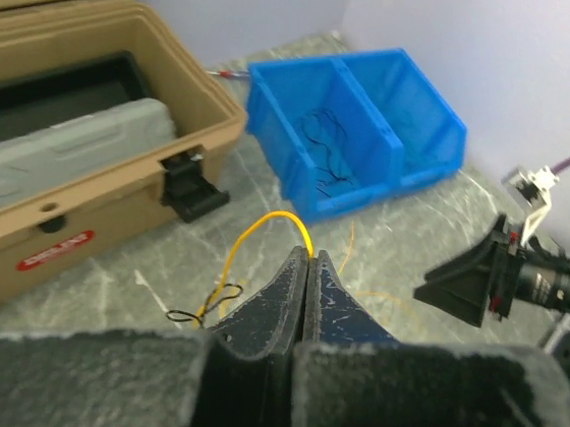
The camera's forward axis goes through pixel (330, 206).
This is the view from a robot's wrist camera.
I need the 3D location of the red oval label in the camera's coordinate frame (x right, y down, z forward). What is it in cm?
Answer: (-28.0, 4.1, 47.4)
